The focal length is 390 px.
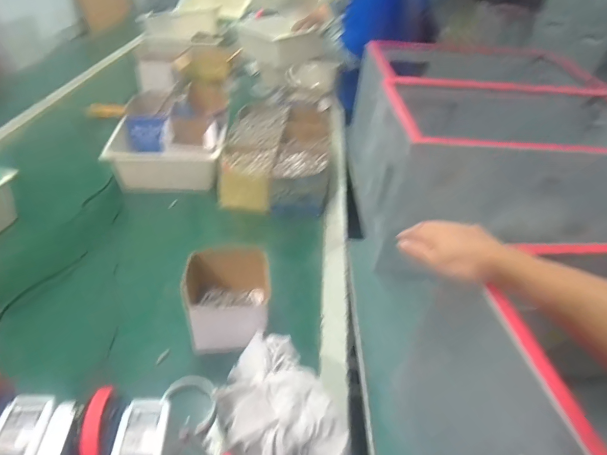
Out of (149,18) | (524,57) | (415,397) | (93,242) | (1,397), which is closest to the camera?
(1,397)

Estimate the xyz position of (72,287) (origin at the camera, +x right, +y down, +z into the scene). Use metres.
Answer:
(-0.476, 0.124, 0.787)

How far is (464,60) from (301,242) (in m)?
0.794

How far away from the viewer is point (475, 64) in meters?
1.240

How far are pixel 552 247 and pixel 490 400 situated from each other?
0.748 feet

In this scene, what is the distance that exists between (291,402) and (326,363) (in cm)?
14.7

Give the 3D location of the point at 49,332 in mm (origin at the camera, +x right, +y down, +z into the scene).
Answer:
(-472, 194, 706)

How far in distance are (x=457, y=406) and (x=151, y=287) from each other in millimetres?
617

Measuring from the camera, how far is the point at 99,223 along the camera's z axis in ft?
2.955

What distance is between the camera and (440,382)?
58.8 centimetres

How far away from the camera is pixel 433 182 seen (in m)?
0.717

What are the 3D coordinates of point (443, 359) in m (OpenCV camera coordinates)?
(0.202, 0.192, 0.585)

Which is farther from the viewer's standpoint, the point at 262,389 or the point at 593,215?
the point at 593,215

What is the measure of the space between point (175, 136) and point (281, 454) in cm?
79.2

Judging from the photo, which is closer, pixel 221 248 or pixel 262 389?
pixel 262 389

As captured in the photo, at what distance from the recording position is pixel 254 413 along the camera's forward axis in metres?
0.540

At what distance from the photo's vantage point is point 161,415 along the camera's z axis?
442mm

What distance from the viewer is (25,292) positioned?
740 millimetres

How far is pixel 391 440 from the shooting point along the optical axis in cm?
60.2

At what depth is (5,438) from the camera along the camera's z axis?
0.414m

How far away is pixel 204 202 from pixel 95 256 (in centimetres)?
27.4

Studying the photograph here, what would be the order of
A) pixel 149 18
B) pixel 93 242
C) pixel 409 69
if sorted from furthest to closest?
pixel 149 18 > pixel 409 69 > pixel 93 242

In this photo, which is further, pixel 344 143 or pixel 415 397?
pixel 344 143
